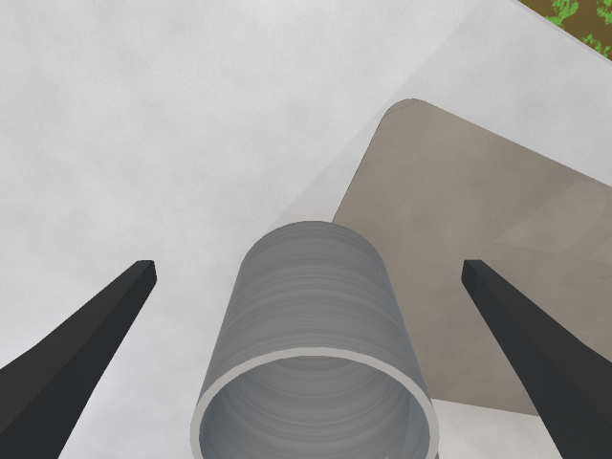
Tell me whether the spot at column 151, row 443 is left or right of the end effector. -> left
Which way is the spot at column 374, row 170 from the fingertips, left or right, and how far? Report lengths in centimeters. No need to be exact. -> 3 centimeters to the right
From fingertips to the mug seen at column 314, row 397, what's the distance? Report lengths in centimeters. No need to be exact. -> 9 centimeters
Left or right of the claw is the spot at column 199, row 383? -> left
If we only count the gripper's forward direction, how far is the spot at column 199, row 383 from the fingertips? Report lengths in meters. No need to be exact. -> 0.07 meters
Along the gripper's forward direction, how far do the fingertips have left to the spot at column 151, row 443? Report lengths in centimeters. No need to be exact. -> 7 centimeters
